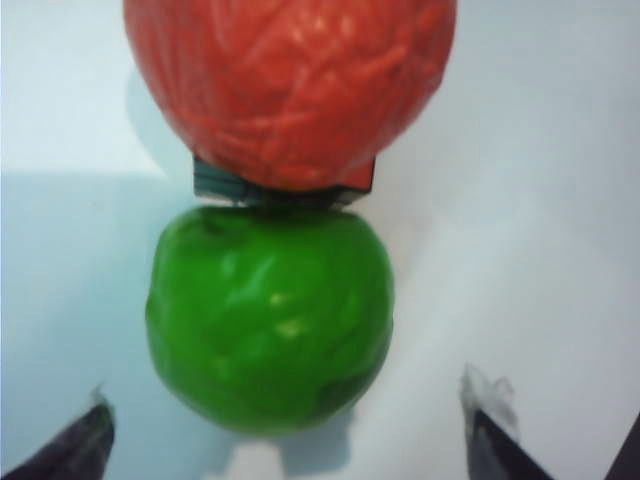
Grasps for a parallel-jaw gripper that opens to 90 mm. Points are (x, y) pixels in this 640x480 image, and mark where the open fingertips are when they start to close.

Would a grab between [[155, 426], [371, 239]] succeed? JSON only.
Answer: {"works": true}

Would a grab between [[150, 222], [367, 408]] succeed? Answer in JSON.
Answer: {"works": true}

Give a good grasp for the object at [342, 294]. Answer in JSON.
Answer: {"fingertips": [[245, 454], [282, 188]]}

